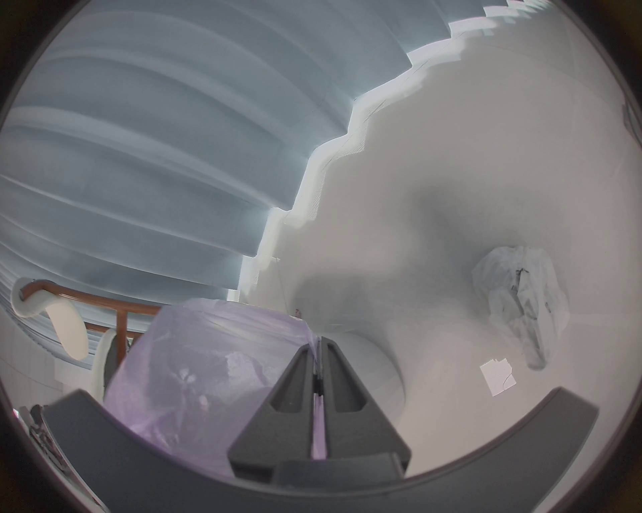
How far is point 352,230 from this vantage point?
0.991 ft

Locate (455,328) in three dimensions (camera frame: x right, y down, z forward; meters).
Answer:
(0.152, 0.081, 0.155)

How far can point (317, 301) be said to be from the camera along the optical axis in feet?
1.043

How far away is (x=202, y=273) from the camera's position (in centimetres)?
51.1

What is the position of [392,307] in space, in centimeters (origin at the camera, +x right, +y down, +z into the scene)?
(9.7, 6.9, 21.8)

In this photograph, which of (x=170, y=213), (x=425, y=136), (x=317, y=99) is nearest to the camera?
(x=425, y=136)

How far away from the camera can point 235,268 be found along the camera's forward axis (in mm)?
590

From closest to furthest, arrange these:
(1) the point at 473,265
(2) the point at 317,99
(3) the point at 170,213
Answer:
(1) the point at 473,265 < (2) the point at 317,99 < (3) the point at 170,213

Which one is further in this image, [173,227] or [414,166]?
[173,227]

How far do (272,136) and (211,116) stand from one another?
0.150 metres

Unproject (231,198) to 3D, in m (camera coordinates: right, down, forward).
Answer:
(-0.253, -0.164, 0.443)

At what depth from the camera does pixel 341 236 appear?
31.7 centimetres

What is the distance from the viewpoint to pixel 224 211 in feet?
1.446

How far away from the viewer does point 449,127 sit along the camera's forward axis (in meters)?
0.197

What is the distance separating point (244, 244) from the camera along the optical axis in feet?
1.643

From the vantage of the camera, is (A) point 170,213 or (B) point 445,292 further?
(A) point 170,213

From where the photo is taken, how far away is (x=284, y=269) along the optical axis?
1.361ft

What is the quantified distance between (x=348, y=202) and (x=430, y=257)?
19.0 centimetres

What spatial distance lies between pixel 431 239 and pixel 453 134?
18.2 centimetres

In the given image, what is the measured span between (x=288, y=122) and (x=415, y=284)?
0.425 metres

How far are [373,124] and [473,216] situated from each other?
12.12 inches

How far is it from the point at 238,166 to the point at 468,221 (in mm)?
427

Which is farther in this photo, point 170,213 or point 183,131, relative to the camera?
point 170,213
